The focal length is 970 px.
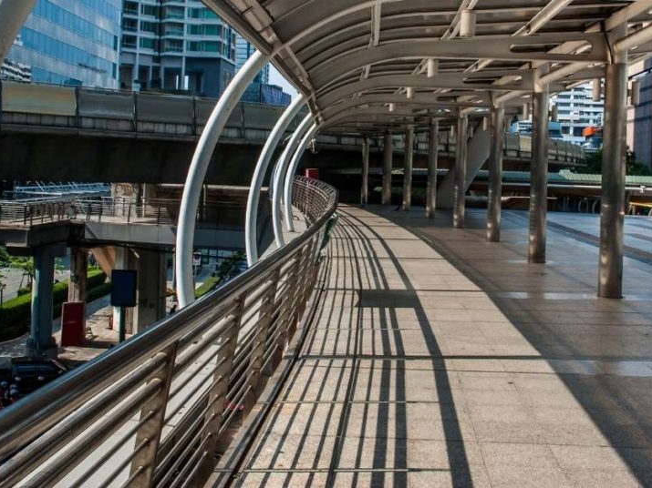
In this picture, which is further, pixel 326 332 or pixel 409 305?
pixel 409 305

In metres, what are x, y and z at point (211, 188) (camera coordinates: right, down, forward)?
(-5.99, -2.93, 50.82)

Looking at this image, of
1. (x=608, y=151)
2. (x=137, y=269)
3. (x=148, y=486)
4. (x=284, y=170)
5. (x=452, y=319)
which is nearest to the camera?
(x=148, y=486)

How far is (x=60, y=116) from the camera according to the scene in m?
26.0

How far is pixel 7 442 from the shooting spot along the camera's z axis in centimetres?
194

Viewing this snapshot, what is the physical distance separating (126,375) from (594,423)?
11.2 ft

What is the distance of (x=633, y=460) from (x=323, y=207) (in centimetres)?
1571

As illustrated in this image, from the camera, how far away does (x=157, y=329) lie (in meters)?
3.06

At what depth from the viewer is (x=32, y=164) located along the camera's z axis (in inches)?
1038

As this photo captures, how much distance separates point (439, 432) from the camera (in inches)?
203

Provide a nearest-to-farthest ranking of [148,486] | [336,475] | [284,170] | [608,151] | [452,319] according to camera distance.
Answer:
[148,486], [336,475], [452,319], [608,151], [284,170]

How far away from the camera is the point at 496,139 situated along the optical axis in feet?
69.6

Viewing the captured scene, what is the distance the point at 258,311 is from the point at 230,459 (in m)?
1.63

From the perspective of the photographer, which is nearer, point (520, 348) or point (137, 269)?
point (520, 348)

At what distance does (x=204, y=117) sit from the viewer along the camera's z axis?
28291mm

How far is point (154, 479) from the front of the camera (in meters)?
3.32

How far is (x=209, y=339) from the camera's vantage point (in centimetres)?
385

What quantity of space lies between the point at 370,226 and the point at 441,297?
15.1m

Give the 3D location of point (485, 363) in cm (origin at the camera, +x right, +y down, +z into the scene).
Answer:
(119, 90, 722)

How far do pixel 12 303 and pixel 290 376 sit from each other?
1844 inches

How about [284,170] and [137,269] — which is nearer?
[284,170]

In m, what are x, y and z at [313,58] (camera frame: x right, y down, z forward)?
(-0.15, -2.21, 11.54)

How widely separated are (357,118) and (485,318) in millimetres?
20501
